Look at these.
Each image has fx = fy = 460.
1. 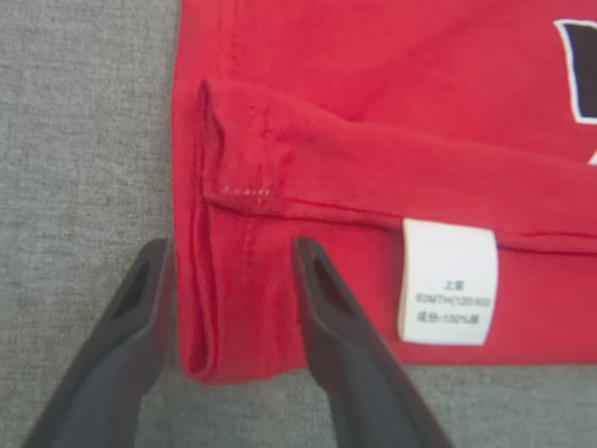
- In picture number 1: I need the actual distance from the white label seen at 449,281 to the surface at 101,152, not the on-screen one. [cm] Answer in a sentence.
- The distance from the white label seen at 449,281 to the surface at 101,152 is 10.0 cm.
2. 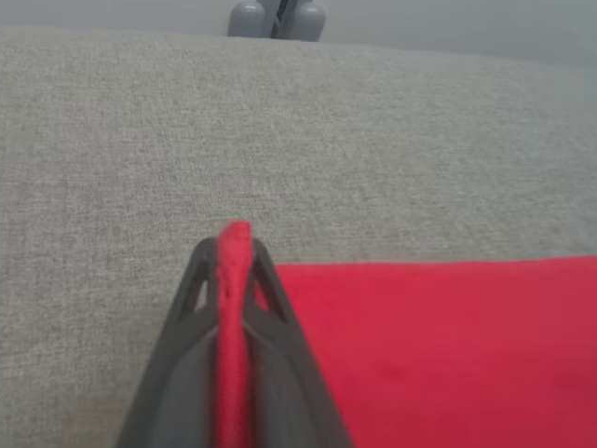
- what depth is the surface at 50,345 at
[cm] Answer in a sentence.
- The distance between the lens and the surface at 50,345 is 11.8 cm.
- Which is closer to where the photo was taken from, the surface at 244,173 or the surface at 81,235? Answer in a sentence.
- Of the two, the surface at 244,173 and the surface at 81,235, the one nearest the camera is the surface at 81,235.
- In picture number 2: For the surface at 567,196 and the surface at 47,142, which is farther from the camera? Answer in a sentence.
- Given the surface at 567,196 and the surface at 47,142, the farther one from the lens is the surface at 567,196.
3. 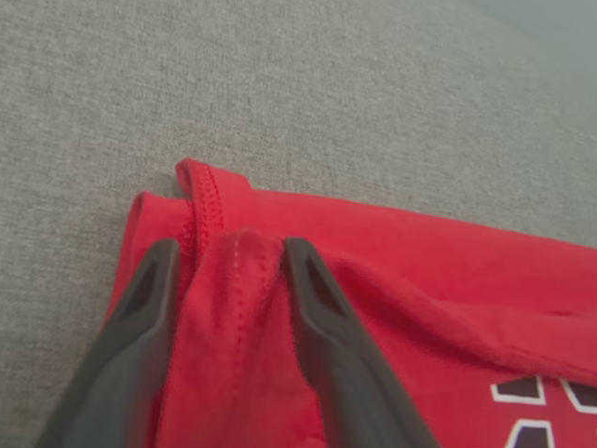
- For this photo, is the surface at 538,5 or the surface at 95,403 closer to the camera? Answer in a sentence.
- The nearer to the camera, of the surface at 538,5 and the surface at 95,403, is the surface at 95,403.
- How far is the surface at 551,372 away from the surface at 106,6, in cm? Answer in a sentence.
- A string stretched from the surface at 551,372 to the surface at 106,6 would measure 21.5 cm.
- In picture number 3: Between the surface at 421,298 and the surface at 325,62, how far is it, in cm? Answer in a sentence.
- distance from the surface at 325,62 to the surface at 421,298 is roughly 11.7 cm
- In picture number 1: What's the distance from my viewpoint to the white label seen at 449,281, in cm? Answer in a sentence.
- The distance from the camera to the white label seen at 449,281 is 12.8 cm.
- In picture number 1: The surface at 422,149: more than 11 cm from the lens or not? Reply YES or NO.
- YES
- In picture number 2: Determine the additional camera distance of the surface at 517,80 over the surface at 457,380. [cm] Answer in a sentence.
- How much farther the surface at 517,80 is than the surface at 457,380 from the camera: 17.2 cm.
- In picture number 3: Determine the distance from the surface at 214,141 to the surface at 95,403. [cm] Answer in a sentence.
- The Euclidean distance from the surface at 214,141 to the surface at 95,403 measures 10.9 cm.
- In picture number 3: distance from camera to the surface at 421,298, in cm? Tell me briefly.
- The depth of the surface at 421,298 is 15.4 cm.
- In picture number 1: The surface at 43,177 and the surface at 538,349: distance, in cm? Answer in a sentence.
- The distance separating the surface at 43,177 and the surface at 538,349 is roughly 15.0 cm.
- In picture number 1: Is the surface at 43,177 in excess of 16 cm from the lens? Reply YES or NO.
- NO
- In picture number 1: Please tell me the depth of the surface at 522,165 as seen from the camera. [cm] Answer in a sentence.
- The z-distance from the camera to the surface at 522,165 is 14.9 cm.
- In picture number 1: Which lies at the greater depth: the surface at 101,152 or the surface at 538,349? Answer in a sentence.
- Looking at the surface at 101,152 and the surface at 538,349, the one further back is the surface at 538,349.
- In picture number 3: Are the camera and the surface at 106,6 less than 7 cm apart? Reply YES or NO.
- NO
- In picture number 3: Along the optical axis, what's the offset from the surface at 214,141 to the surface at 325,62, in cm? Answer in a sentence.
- The range offset of the surface at 325,62 beyond the surface at 214,141 is 5.4 cm.
